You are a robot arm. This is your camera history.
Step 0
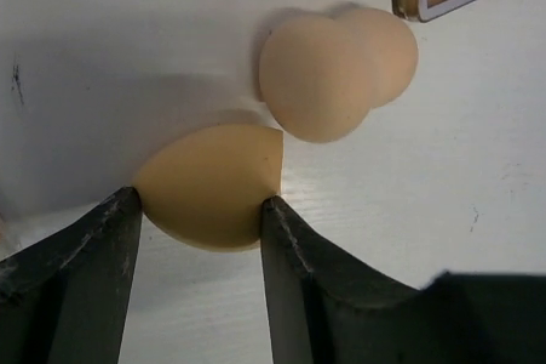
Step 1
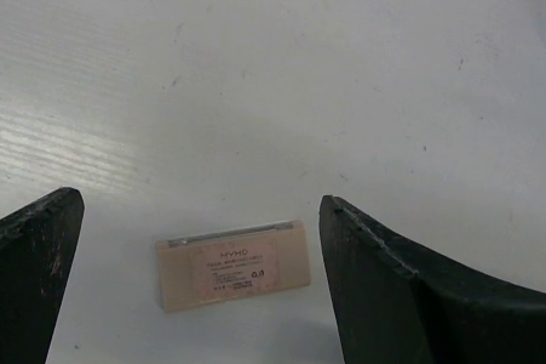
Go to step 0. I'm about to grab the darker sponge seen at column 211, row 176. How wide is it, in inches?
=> approximately 1.8 inches
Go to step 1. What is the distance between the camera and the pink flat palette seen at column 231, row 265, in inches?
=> approximately 12.5 inches
